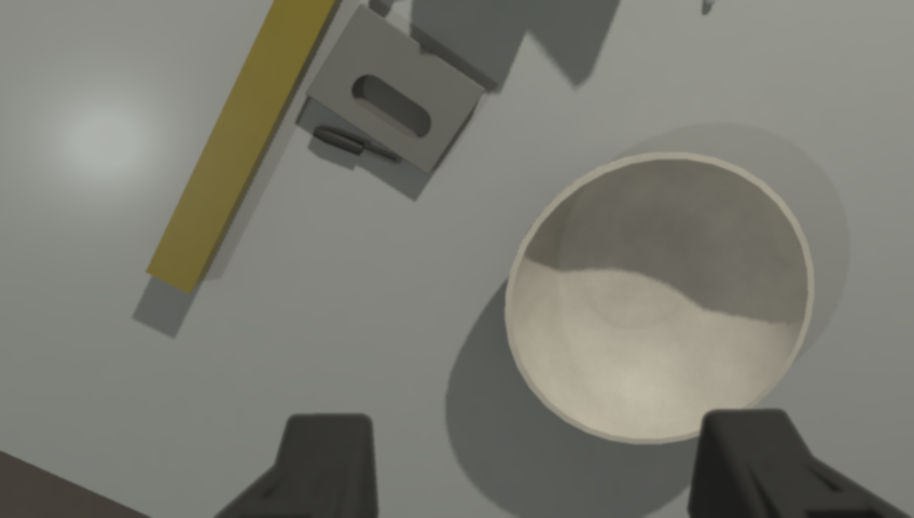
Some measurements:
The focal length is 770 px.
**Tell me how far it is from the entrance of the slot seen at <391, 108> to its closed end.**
Around 9 millimetres

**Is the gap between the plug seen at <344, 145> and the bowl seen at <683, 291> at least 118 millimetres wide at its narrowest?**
No

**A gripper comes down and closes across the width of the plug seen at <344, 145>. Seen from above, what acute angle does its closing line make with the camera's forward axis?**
Around 22°

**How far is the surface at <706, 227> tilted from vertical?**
Around 58°

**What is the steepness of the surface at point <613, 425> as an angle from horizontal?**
Around 78°

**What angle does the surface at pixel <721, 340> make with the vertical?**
Around 47°

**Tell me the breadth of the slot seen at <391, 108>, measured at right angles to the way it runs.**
Around 17 millimetres

